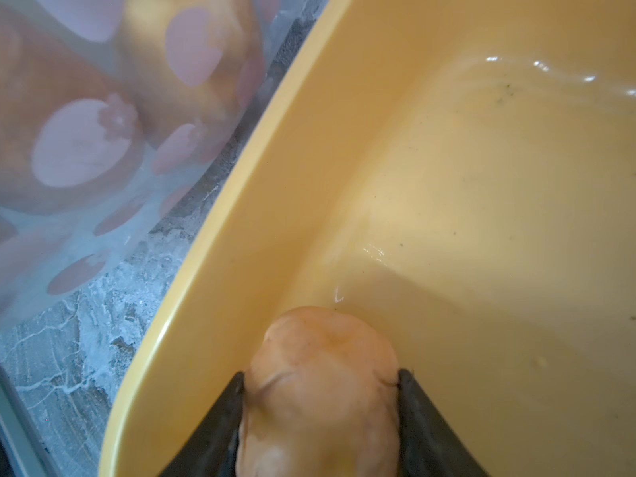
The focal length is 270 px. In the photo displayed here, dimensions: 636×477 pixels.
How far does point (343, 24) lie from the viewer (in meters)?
0.08

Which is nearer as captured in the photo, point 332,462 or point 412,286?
point 332,462

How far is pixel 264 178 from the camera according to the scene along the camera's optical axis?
0.09 m

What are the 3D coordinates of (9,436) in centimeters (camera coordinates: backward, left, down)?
(-23.2, 26.1, 15.7)

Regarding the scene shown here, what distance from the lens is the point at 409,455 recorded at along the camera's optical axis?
0.252ft

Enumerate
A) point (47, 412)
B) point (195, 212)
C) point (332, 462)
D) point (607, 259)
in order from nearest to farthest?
point (332, 462)
point (607, 259)
point (195, 212)
point (47, 412)

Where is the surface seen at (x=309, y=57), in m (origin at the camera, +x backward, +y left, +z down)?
(-0.079, 0.003, -0.051)

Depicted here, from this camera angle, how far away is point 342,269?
0.428 feet

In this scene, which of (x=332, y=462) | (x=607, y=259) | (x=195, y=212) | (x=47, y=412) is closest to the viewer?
(x=332, y=462)

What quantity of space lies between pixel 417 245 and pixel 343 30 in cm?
8.1

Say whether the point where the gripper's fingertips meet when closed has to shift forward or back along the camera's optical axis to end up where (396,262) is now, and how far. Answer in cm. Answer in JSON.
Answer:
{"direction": "forward", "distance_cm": 2.4}

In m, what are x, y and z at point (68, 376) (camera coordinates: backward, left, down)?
(-0.215, 0.197, 0.102)

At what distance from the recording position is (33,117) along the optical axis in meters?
0.09

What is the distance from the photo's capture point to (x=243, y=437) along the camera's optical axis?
0.08 m

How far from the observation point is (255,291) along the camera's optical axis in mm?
115

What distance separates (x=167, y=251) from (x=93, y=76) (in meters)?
0.12

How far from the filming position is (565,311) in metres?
0.10

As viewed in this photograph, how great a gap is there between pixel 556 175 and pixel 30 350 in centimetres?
39.2

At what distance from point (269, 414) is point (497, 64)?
150 mm

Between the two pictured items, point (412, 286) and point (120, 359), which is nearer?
point (412, 286)

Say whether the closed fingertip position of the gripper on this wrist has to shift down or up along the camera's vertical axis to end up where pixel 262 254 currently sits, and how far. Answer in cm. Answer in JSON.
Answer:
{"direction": "up", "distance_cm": 4.4}

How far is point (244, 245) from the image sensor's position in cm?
9.8

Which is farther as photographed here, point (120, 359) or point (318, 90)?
point (120, 359)

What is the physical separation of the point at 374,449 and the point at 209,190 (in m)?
0.17

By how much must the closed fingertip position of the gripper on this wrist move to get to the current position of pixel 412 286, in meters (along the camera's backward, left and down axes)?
(-0.021, -0.039, -0.030)

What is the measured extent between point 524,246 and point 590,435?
0.207ft

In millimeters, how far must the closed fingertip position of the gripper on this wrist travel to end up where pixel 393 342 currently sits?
39
